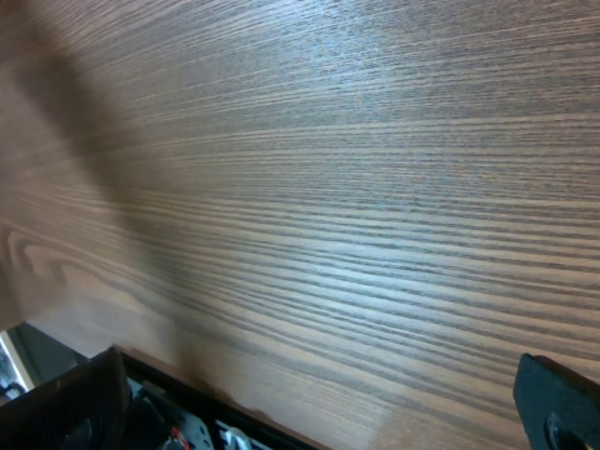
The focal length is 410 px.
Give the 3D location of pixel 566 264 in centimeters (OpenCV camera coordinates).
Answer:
(11.5, 1.7, 16.5)

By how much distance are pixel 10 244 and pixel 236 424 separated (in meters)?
0.54

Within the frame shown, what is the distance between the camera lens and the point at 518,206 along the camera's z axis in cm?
16.9

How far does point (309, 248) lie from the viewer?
0.26 m

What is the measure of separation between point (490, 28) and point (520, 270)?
105 millimetres

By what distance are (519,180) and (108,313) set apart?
513 mm

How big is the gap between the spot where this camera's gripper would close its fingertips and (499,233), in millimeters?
123

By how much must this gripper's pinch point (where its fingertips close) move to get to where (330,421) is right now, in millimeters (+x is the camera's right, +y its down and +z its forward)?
(18, 121, 223)

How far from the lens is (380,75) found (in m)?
0.19

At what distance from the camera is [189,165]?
0.31 meters

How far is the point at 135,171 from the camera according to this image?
358mm

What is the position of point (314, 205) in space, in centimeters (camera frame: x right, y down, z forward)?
(0.9, -1.2, 24.4)

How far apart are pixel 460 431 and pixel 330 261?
12.9 cm

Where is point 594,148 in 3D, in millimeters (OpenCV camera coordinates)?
(111, -29, 144)

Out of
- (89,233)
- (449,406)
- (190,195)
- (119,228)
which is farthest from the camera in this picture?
(89,233)

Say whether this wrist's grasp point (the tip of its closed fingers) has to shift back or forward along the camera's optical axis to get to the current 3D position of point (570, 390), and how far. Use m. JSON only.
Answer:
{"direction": "back", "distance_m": 0.023}

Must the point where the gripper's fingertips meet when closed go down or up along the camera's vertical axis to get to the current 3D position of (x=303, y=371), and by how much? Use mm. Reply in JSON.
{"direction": "down", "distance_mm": 79}

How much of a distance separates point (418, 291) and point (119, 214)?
0.31m

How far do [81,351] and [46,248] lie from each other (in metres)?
0.20

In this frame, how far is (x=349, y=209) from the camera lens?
22.8 cm

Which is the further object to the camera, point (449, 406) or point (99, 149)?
point (99, 149)

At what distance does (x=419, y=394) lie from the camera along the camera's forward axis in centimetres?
24.8

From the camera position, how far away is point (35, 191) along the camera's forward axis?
528 millimetres

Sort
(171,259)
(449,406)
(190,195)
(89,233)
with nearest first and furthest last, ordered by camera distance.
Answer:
(449,406), (190,195), (171,259), (89,233)

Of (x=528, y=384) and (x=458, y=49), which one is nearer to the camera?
(x=528, y=384)

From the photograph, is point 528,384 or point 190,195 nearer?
point 528,384

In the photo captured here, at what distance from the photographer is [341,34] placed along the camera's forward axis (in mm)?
192
